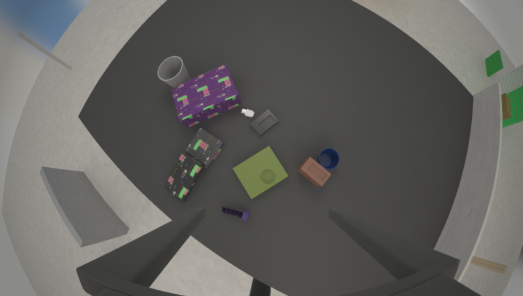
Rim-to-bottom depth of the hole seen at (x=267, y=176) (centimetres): 0.8
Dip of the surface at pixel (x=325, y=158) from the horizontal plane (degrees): 1
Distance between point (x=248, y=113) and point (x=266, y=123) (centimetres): 5.9
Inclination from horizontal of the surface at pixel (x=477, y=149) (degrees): 90
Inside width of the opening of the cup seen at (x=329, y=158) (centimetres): 5.2
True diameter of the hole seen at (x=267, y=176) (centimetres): 3.8
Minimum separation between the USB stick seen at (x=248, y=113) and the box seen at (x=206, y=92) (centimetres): 1.7
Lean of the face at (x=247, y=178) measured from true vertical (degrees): 90
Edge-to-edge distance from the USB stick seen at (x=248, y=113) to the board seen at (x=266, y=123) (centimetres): 1.1
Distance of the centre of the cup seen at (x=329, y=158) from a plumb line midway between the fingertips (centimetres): 17.0
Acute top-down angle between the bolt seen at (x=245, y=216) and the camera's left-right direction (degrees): 14
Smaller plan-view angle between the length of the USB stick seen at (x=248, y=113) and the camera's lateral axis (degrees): 20
